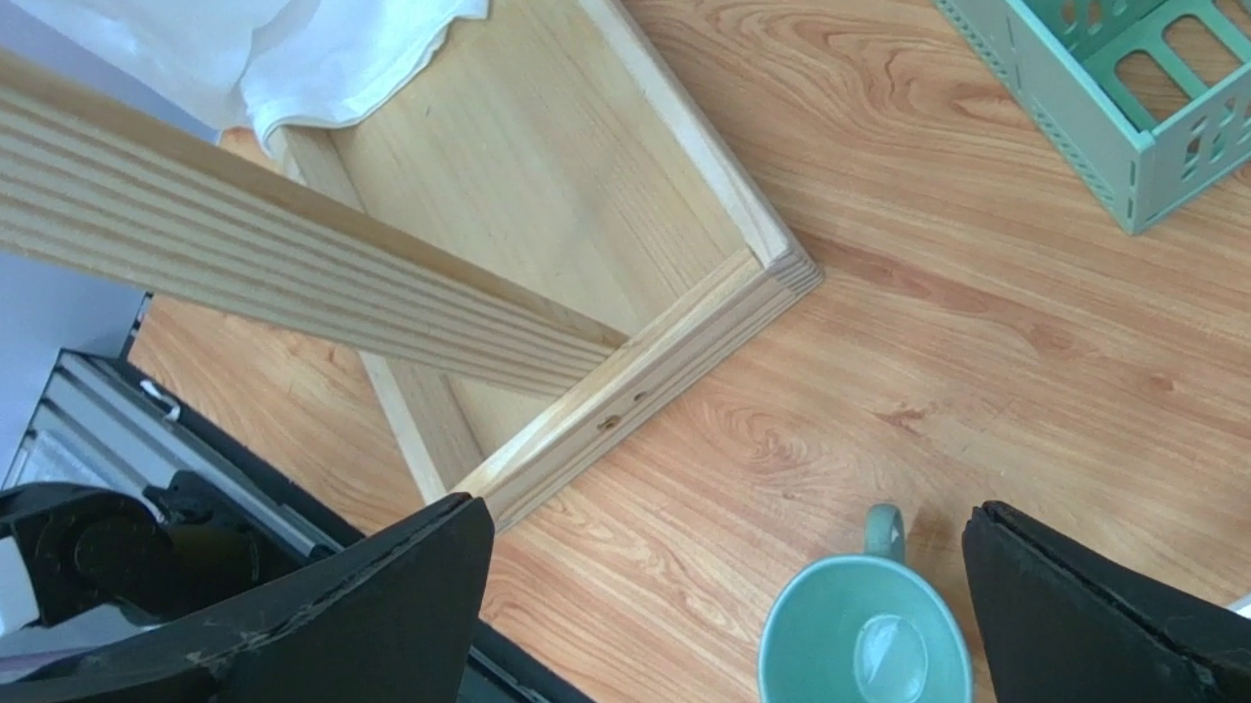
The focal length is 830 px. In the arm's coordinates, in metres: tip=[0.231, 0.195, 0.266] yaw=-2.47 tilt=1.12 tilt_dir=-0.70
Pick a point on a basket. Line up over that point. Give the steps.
Basket: pixel (1173, 158)
Where the gripper would land: (949, 551)
Error right in the picture: about 0.101 m
Error up in the picture: about 0.140 m
Picture right, in the arm's axes = (cos(yaw), sin(yaw)) = (cos(-2.47), sin(-2.47)) = (-0.783, -0.622)
Picture up, in the arm's axes = (-sin(yaw), cos(yaw)) = (0.622, -0.783)
Move = error right * picture right + error up * picture up = 0.101 * (-0.783, -0.622) + 0.140 * (0.622, -0.783) = (0.008, -0.172) m
Goal = tip + move = (0.231, 0.195) + (0.008, -0.172) = (0.239, 0.023) m
Length of the move = sqrt(0.008^2 + (-0.172)^2) = 0.172 m
Lined up before the move (within 0.02 m)? 0.172 >= 0.02, so no
